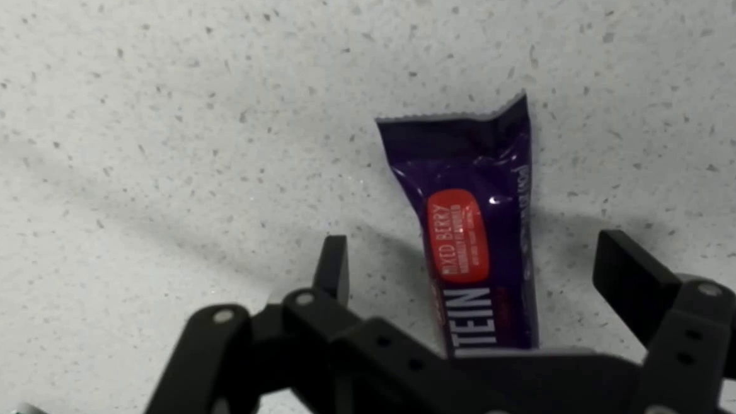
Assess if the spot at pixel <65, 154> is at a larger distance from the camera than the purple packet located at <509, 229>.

Yes.

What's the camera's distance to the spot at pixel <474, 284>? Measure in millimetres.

Roughly 167 millimetres.

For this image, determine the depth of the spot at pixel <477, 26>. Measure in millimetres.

Roughly 140 millimetres.

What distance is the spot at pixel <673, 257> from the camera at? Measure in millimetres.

Roughly 167 millimetres.

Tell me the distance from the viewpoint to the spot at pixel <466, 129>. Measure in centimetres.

Roughly 14.2 centimetres.

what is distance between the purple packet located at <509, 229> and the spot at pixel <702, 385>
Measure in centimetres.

Roughly 8.5 centimetres.

